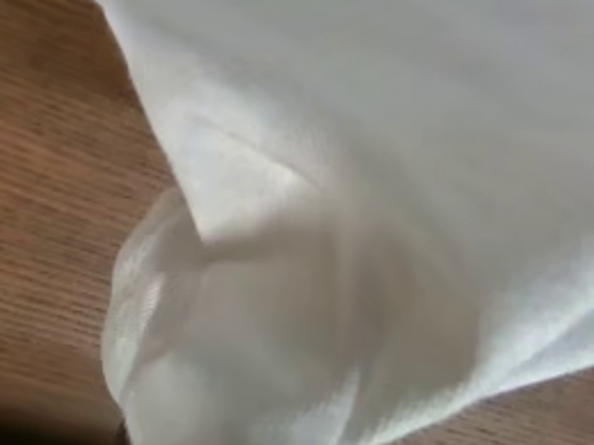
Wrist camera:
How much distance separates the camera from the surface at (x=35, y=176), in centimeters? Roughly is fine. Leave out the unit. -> 15
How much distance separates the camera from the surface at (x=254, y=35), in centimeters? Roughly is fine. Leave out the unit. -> 14
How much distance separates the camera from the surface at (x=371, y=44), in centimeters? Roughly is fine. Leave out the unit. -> 15
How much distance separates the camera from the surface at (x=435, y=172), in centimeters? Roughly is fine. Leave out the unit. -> 16
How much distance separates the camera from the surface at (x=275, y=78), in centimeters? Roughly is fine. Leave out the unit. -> 14
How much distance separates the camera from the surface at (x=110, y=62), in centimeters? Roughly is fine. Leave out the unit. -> 14
